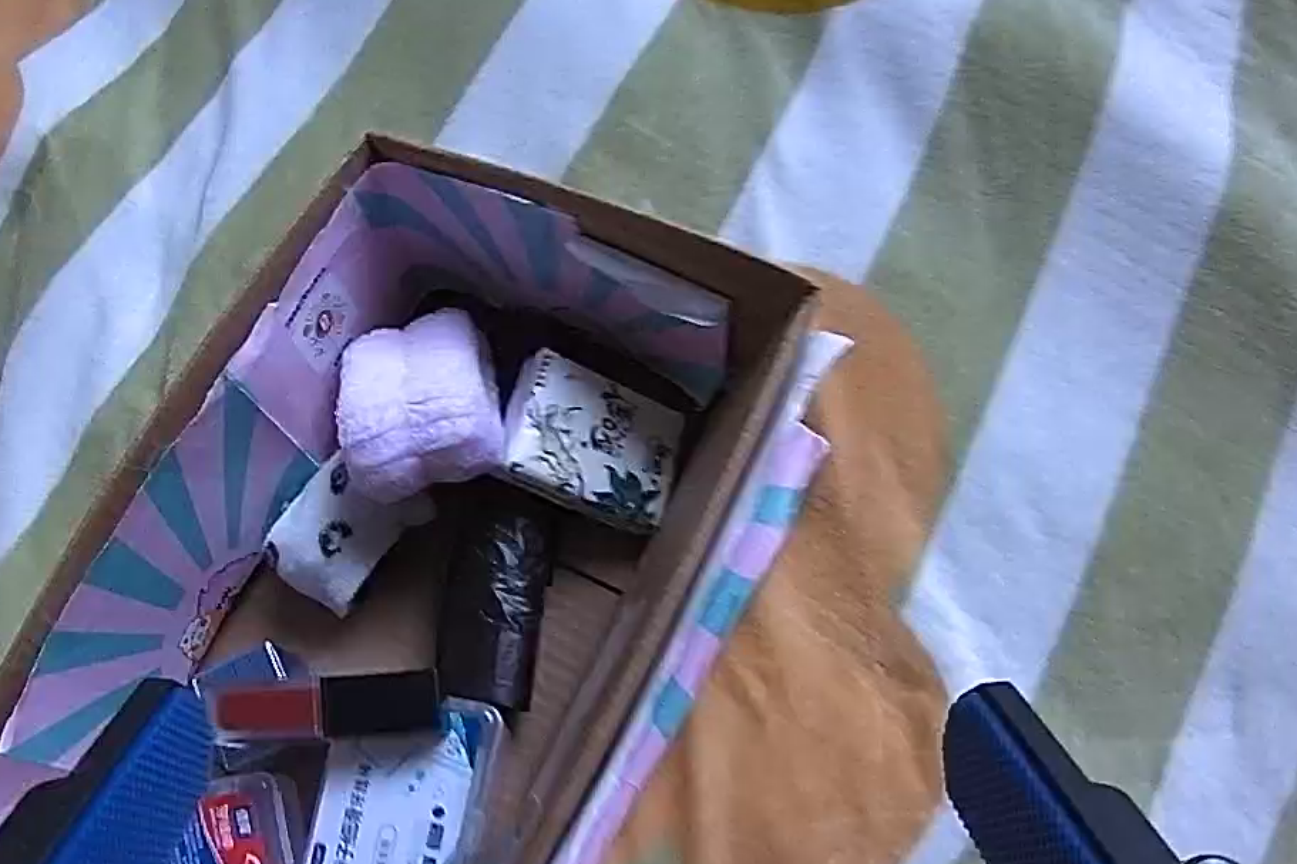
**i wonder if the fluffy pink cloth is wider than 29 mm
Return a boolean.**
true

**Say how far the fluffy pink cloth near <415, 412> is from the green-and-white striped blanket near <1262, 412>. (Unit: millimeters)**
350 mm

